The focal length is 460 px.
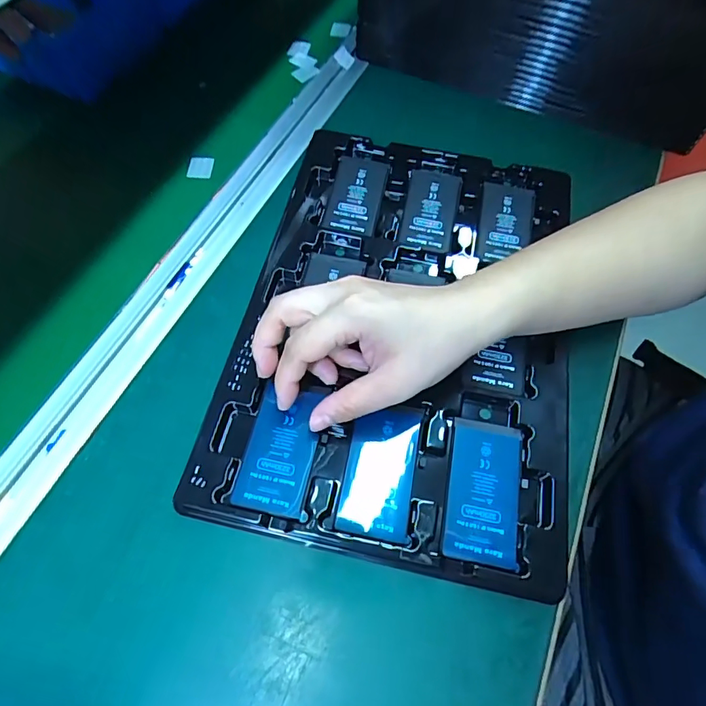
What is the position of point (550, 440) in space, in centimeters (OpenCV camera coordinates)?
(12.6, 5.6, 29.5)

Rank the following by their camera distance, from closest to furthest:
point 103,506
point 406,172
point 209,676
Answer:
point 209,676
point 103,506
point 406,172

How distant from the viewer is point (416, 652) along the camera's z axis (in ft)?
0.83

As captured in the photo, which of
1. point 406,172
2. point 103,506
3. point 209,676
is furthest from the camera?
point 406,172

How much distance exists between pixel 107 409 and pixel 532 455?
27.8cm

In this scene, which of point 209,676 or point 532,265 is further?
point 532,265

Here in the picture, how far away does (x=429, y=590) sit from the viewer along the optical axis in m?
0.27

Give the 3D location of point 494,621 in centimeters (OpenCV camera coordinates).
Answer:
(8.0, 15.1, 26.1)

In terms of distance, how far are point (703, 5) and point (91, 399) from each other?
0.60 meters

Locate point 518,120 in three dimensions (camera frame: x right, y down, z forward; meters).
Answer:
(0.170, -0.239, 0.476)

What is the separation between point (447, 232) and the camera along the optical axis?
375mm

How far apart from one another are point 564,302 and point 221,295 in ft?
0.79

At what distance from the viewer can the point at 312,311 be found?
0.27 m

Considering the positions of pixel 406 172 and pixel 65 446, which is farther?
pixel 406 172

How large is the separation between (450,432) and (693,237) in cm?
20.4

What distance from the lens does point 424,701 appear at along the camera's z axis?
0.24 meters

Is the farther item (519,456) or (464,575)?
(519,456)

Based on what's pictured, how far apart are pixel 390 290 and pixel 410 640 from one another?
7.72 inches

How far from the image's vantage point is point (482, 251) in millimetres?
367

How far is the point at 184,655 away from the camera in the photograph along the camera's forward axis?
0.25 meters

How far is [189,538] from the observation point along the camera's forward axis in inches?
10.73

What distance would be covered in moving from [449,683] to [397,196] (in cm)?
34.1

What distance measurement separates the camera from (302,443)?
294 mm
